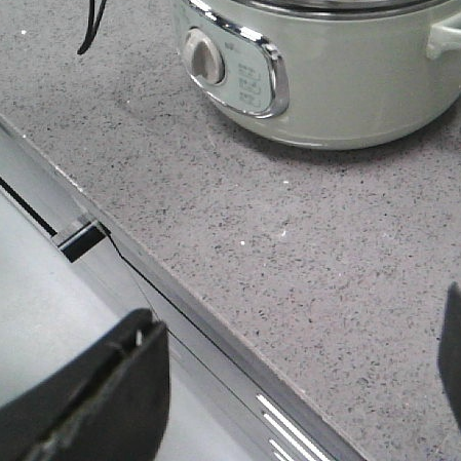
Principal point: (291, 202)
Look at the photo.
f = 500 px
Prompt: Quick one: the knob relative to the gripper fingertips, in centimeters, axes x forward, y left, z up?
Response: (22.8, 6.3, 13.2)

